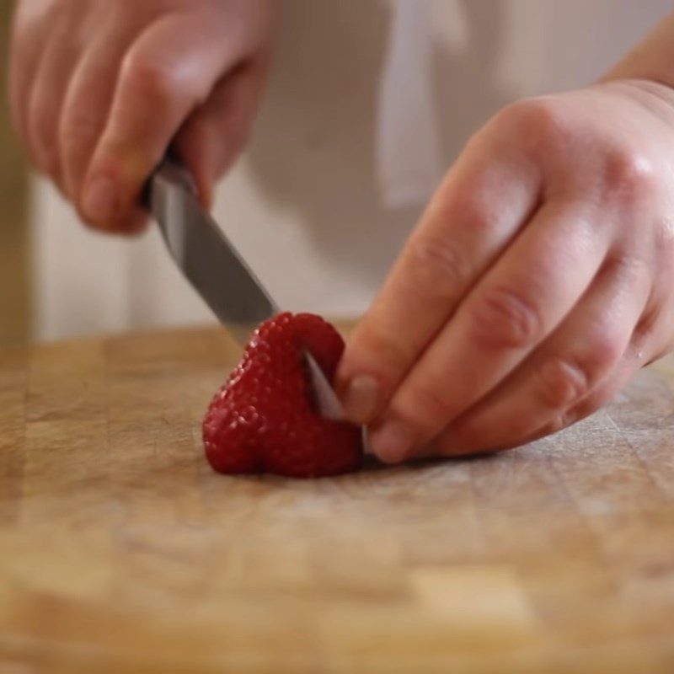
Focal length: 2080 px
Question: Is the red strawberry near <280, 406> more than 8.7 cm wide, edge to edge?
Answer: No.

